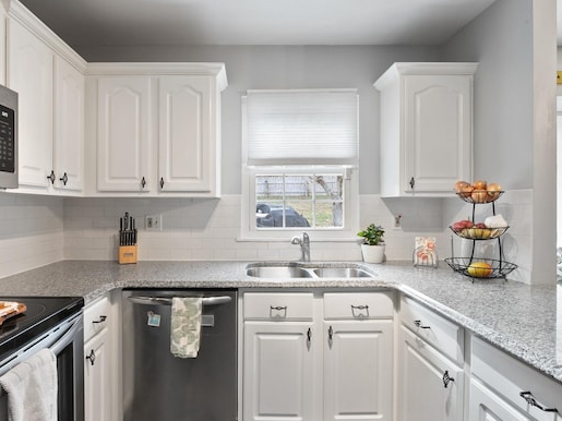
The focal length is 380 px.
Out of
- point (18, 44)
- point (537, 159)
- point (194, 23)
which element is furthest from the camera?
point (194, 23)

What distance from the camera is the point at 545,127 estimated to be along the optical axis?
2.07 m

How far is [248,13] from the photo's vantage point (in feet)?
8.02

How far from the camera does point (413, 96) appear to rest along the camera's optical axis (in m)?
2.58

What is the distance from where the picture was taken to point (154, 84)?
2.47 meters

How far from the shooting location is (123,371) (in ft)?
6.81

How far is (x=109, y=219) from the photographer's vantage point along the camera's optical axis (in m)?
2.79

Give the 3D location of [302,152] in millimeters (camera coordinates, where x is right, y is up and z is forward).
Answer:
(158, 437, 2916)

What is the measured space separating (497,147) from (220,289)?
1812 mm

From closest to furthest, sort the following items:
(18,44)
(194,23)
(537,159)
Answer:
(18,44)
(537,159)
(194,23)

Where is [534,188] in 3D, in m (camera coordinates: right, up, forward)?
(1.29, 0.11, 2.07)

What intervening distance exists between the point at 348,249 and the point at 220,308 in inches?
47.5

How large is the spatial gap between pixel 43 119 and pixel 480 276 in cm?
248

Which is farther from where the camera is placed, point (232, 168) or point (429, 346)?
point (232, 168)

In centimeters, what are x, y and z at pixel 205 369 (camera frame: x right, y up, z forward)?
(-42, -88, 210)

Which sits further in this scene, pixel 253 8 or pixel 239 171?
pixel 239 171

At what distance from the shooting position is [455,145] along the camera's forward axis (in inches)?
102

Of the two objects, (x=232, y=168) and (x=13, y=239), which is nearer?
(x=13, y=239)

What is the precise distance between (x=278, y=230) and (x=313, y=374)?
1113mm

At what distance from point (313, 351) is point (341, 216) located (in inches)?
45.3

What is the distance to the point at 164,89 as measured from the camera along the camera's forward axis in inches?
97.2

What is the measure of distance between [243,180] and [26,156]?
1.47m

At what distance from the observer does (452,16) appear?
2.59 m
